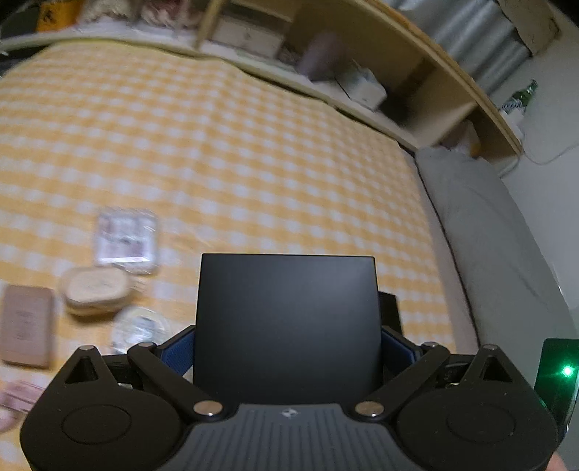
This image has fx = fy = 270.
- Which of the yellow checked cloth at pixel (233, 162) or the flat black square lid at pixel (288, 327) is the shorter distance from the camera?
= flat black square lid
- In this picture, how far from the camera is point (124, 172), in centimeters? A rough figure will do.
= 29
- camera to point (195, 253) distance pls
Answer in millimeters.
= 293
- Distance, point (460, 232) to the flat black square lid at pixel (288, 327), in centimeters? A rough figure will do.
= 60
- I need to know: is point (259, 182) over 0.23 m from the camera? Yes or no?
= Yes.
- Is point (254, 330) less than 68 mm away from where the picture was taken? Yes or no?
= No.
